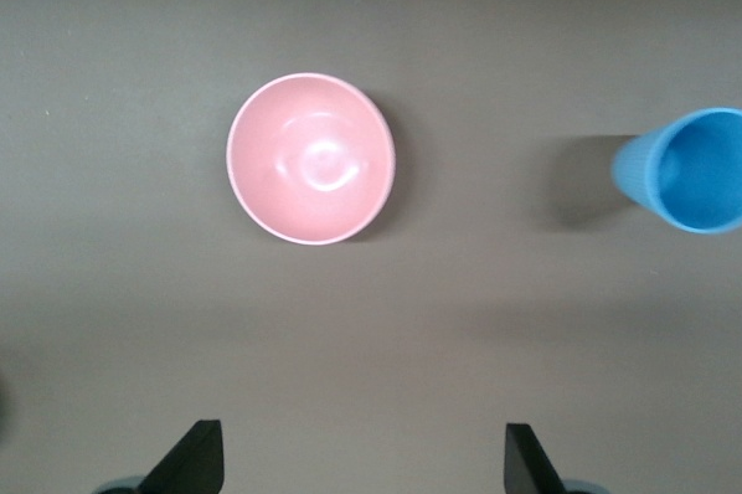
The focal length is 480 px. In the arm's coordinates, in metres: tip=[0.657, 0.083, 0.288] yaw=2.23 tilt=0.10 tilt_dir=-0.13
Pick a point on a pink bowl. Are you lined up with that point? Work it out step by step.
Pink bowl: pixel (310, 158)
Where the gripper would land: (407, 264)
Gap right in the picture ≈ -0.084 m
Gap up in the picture ≈ 0.099 m
Picture right, in the arm's axes = (cos(yaw), sin(yaw)) = (cos(2.23), sin(2.23)) = (-0.612, 0.790)
Picture up, in the arm's axes = (-sin(yaw), cos(yaw)) = (-0.790, -0.612)
Move = gap right × picture right + gap up × picture up = -0.084 × (-0.612, 0.790) + 0.099 × (-0.790, -0.612) = (-0.027, -0.127) m
Target = tip + move = (0.657, 0.083) + (-0.027, -0.127) = (0.630, -0.044) m
Distance to move = √((-0.027)² + (-0.127)²) = 0.130 m
Lined up (within 0.02 m)? 0.130 ≥ 0.02, so no
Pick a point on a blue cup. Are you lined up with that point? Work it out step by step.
Blue cup: pixel (700, 169)
Where the gripper would land: (407, 264)
Gap right in the picture ≈ 0.241 m
Gap up in the picture ≈ 0.085 m
Picture right, in the arm's axes = (cos(yaw), sin(yaw)) = (cos(2.23), sin(2.23)) = (-0.612, 0.790)
Picture up, in the arm's axes = (-sin(yaw), cos(yaw)) = (-0.790, -0.612)
Move = gap right × picture right + gap up × picture up = 0.241 × (-0.612, 0.790) + 0.085 × (-0.790, -0.612) = (-0.215, 0.138) m
Target = tip + move = (0.657, 0.083) + (-0.215, 0.138) = (0.442, 0.221) m
Distance to move = √((-0.215)² + 0.138²) = 0.255 m
Lined up (within 0.02 m)? 0.255 ≥ 0.02, so no
